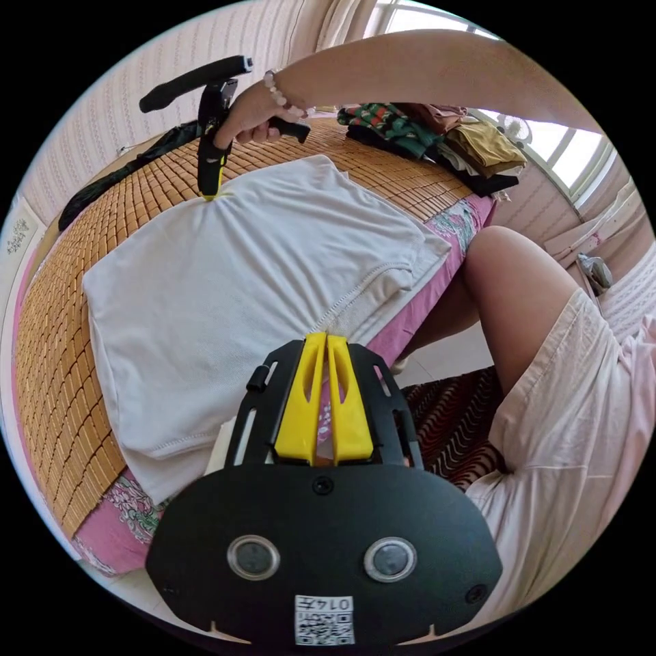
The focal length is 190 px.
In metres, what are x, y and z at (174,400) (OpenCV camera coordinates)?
(-0.154, 0.065, 0.147)

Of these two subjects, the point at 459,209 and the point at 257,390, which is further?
the point at 459,209

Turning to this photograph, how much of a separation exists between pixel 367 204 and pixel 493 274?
0.28m

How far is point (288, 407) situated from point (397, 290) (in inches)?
8.61

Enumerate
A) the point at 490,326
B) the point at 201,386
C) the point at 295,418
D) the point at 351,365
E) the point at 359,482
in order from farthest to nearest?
the point at 490,326
the point at 201,386
the point at 351,365
the point at 295,418
the point at 359,482

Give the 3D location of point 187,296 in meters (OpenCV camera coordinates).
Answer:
(-0.165, -0.044, 0.185)

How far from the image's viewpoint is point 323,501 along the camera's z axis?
41 millimetres

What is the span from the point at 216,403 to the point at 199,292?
12.5cm

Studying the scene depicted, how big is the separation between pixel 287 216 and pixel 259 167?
239 millimetres

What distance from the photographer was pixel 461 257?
1.170 feet

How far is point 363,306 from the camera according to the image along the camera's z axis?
225 millimetres

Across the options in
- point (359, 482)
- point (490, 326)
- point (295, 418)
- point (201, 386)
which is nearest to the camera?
point (359, 482)

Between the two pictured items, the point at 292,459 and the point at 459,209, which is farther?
the point at 459,209

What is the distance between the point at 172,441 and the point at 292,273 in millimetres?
224

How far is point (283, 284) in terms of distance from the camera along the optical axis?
21.2cm

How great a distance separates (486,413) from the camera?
0.844ft

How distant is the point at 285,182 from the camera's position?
0.29 metres

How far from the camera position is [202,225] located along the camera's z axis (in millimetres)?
226

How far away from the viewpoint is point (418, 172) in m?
0.45

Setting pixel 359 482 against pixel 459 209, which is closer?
pixel 359 482

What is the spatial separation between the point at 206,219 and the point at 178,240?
2.22 inches

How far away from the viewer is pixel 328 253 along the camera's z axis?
239mm

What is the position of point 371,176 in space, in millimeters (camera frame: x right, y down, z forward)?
(100, -381, 367)
